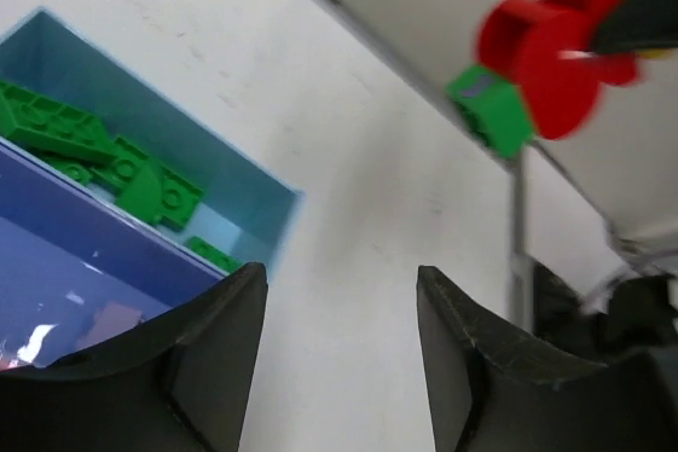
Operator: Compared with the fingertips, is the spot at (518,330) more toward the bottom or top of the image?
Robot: Bottom.
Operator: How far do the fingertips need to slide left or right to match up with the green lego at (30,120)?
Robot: 6.1 in left.
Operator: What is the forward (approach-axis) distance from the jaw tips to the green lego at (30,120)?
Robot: 4.0 in.
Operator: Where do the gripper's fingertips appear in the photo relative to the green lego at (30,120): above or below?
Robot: Below.
